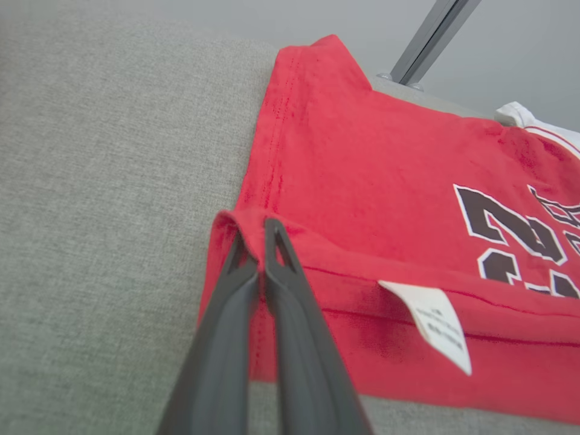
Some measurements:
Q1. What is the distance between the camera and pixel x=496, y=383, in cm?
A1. 14.0 centimeters.

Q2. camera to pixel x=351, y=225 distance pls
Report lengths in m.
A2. 0.165 meters.

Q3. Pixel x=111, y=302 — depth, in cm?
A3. 11.1 centimeters.

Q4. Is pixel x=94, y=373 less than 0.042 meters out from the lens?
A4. No.

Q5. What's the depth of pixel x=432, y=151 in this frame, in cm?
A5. 22.8 centimeters.

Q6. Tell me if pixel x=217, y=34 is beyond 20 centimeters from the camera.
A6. Yes.

